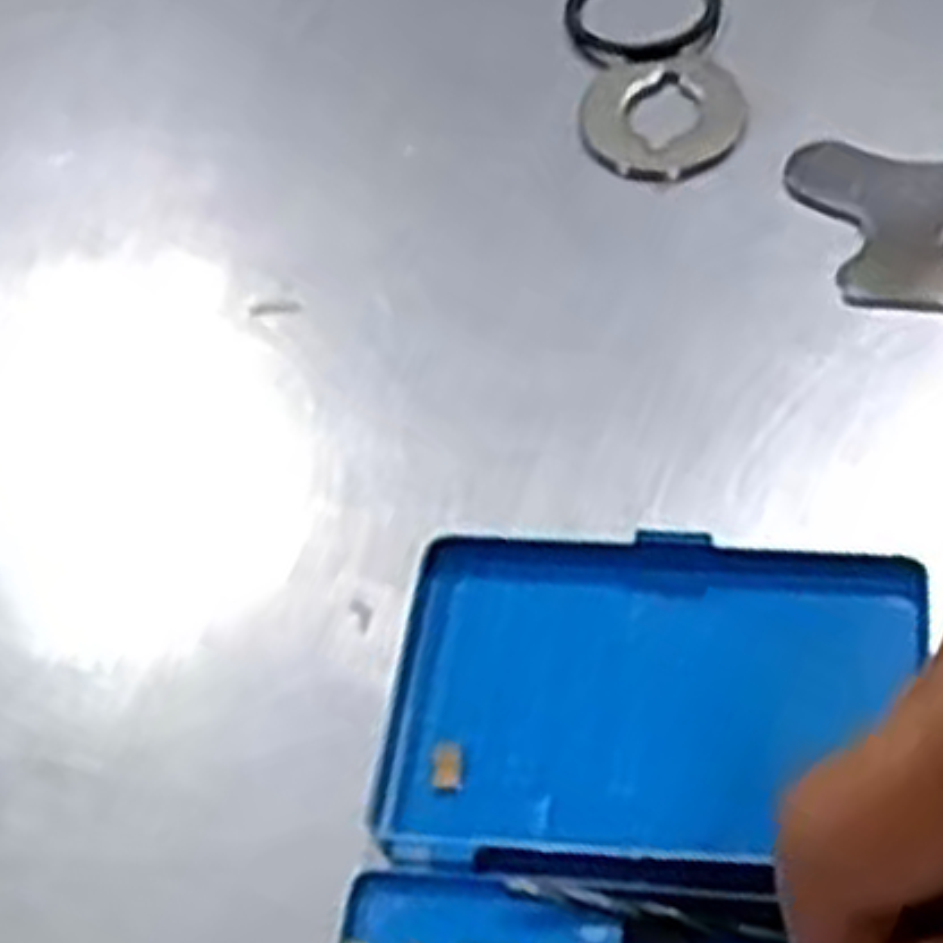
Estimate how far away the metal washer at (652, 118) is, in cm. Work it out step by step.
Edge pixels: (577, 118), (747, 118)
Real span ≈ 4.3 cm
Span in the image = 747 - 577 = 170 px
Focal length ≈ 1770 px
Distance from the camera = focal length * real span / span in the image = 1770 * 4.3 / 170 = 44.8 cm
